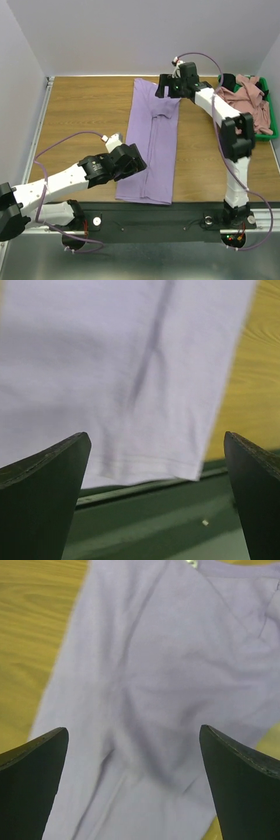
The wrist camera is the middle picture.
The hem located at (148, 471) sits 16.0 centimeters from the gripper's fingertips.
